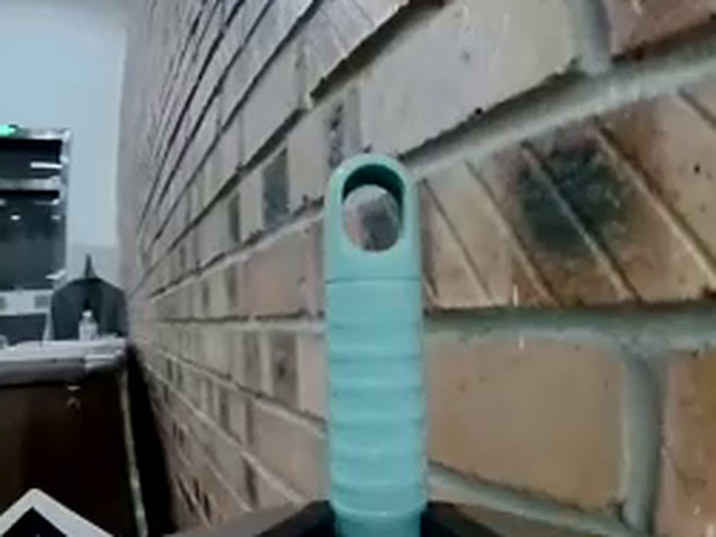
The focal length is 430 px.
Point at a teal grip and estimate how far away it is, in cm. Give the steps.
Pixel: (370, 288)
Opposite edges: (326, 370), (420, 368)
Span in pixels = √((420 − 326)² + (370 − 368)²) = 94 px
Real span ≈ 2.3 cm
Depth = focal length × real span ÷ span in pixels = 430 × 2.3 ÷ 94 = 10.5 cm
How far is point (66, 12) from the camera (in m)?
3.683
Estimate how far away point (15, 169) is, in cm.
356.1
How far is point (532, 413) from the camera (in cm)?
12.2
